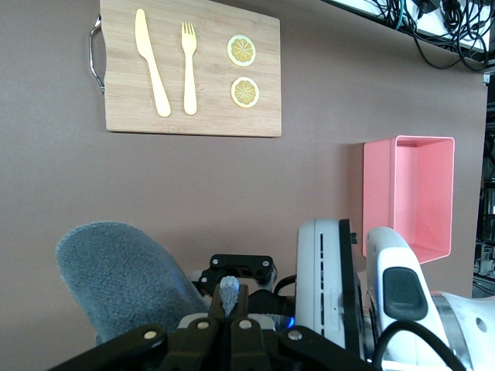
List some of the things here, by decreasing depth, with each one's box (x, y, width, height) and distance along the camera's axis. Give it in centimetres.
- black cable bundle: [371, 0, 124, 72]; 100.7 cm
- pink plastic box: [363, 135, 92, 128]; 92.4 cm
- wooden cutting board: [101, 0, 181, 137]; 49.8 cm

